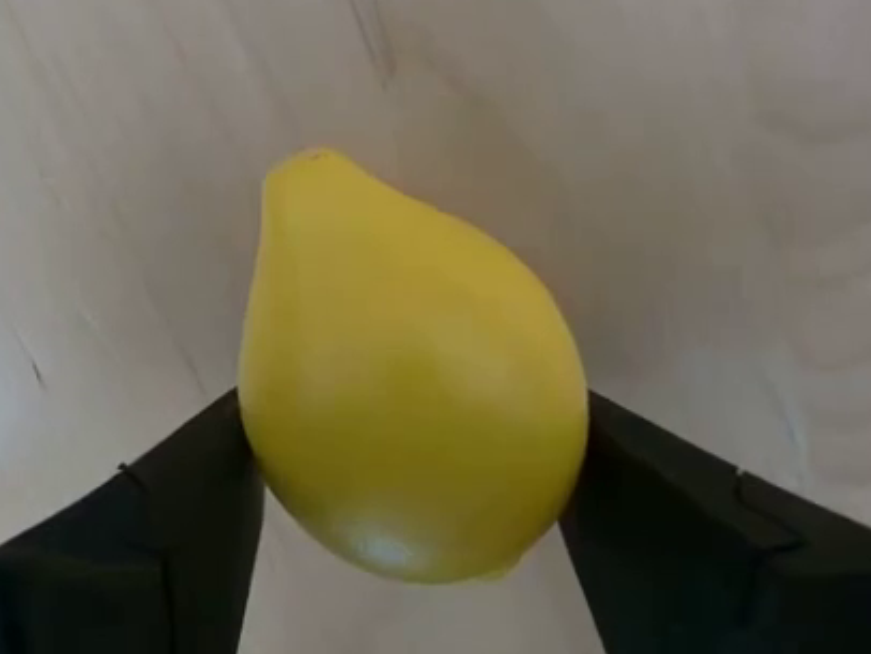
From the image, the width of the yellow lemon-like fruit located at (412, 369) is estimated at 0.040 m.
